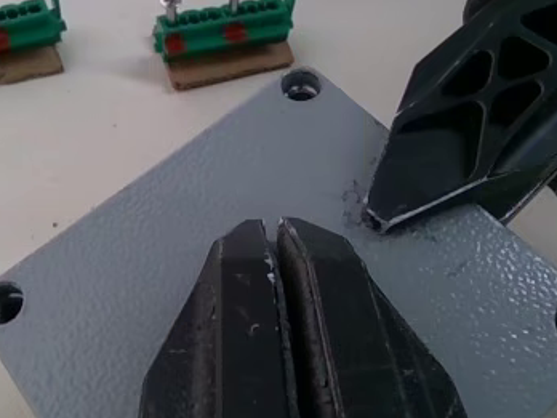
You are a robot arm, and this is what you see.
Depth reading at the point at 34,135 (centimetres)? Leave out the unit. 19
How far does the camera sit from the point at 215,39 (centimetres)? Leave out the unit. 21
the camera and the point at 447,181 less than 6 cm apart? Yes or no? No
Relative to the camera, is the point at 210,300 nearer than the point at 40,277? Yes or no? Yes
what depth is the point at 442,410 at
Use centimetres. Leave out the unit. 6
